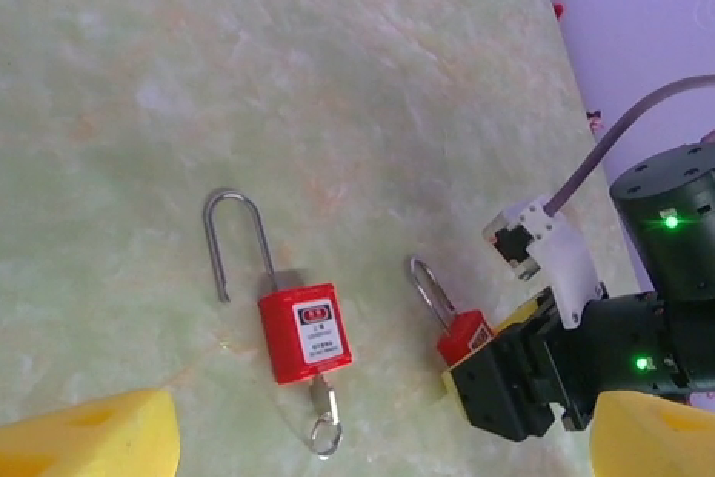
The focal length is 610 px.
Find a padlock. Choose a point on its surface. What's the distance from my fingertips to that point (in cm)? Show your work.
Where the fingertips would meet: pixel (383, 382), depth ~ 9.5 cm
Padlock: pixel (300, 317), depth ~ 30.9 cm
Forward = object depth - fingertip depth = 30.9 - 9.5 = 21.4 cm
Right of the fingertips ~ -4.0 cm
Down from the fingertips ~ 3.4 cm
Total distance = sqrt(forward**2 + right**2 + down**2) = sqrt(21.4**2 + (-4.0)**2 + 3.4**2) = 22.0 cm
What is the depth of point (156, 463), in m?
0.09
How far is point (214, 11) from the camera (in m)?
0.36
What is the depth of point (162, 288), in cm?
27.9
